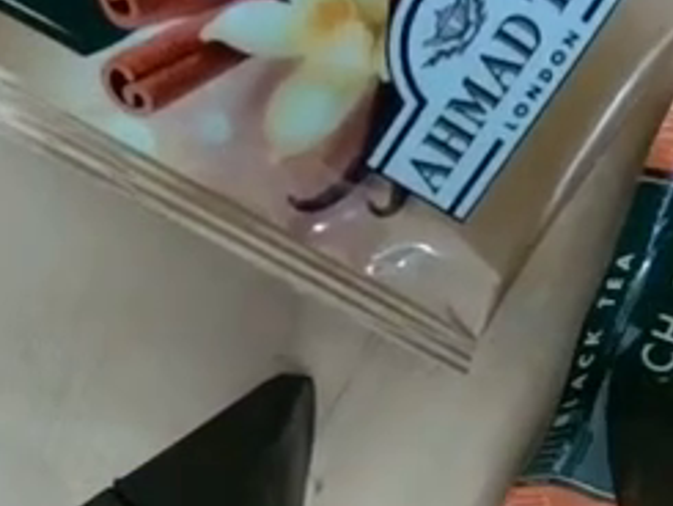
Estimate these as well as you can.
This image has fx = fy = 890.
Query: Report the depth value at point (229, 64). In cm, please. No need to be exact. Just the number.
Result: 8
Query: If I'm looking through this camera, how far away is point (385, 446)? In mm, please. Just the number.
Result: 101
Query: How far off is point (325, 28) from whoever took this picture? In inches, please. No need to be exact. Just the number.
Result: 3
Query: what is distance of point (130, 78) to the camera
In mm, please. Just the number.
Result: 82
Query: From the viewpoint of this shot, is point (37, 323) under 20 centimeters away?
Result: Yes
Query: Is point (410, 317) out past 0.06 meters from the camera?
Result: Yes
